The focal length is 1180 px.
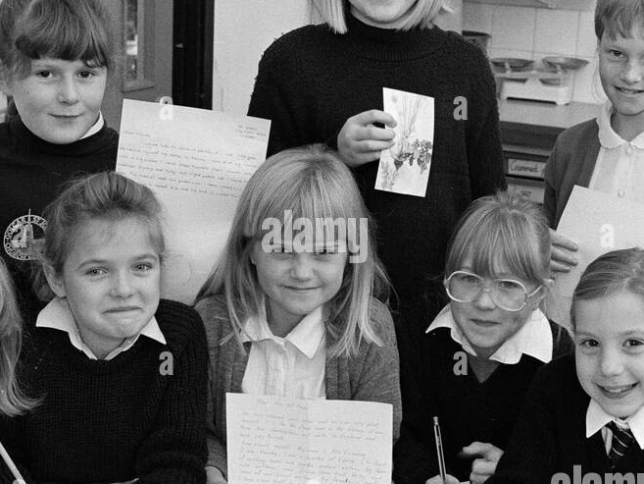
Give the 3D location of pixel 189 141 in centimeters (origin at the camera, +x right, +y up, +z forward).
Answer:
(-21, 15, 184)

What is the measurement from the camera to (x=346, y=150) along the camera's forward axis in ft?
6.28

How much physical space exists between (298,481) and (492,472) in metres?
0.32

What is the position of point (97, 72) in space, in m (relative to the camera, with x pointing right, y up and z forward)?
(-0.36, 0.27, 1.93)

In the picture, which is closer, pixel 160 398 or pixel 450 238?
pixel 160 398

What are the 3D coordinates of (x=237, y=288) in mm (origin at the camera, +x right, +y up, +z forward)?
(-129, -71, 1804)

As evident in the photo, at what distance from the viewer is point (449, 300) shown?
190 cm

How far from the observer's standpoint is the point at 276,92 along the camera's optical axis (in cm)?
205

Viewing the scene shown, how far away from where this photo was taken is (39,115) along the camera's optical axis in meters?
1.90

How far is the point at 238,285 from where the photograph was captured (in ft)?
5.92

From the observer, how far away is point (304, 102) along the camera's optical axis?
203 centimetres

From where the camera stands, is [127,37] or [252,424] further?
[127,37]

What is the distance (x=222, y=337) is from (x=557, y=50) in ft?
10.4

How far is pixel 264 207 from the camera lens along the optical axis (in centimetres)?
176

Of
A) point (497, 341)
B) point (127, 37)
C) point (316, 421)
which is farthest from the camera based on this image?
point (127, 37)

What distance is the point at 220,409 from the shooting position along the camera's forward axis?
5.85 ft

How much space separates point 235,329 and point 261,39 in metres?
2.65

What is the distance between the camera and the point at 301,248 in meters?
1.73

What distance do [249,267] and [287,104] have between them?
0.37 metres

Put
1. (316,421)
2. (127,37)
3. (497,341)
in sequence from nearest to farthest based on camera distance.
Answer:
(316,421) → (497,341) → (127,37)

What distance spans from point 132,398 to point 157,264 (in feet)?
0.64

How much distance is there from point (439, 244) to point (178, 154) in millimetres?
492

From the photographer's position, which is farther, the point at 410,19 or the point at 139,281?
the point at 410,19
